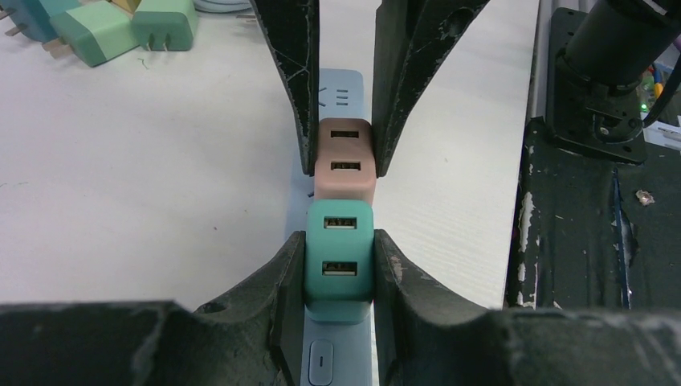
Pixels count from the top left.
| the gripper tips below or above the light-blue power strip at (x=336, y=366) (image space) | above |
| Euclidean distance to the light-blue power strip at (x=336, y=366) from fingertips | 5.3 centimeters |
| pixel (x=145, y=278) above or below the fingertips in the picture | below |
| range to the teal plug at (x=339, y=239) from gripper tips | 2.2 centimeters |
